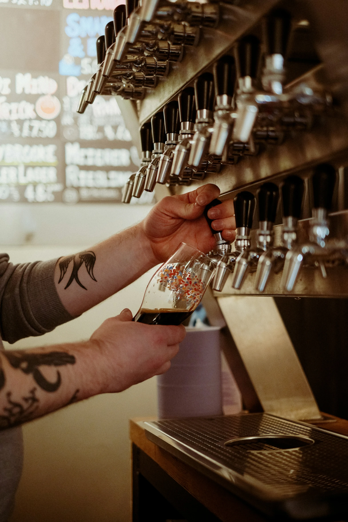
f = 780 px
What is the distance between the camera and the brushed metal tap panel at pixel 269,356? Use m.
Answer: The range from the camera to the brushed metal tap panel at pixel 269,356 is 1.563 meters.
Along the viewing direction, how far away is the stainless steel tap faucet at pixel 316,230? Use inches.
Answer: The range from the camera to the stainless steel tap faucet at pixel 316,230 is 38.4 inches.
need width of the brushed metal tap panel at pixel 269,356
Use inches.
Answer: Edge to edge, the brushed metal tap panel at pixel 269,356 spans 4.0 inches.
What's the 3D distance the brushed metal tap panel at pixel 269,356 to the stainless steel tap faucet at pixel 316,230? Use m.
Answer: The distance from the brushed metal tap panel at pixel 269,356 to the stainless steel tap faucet at pixel 316,230 is 0.631 meters.
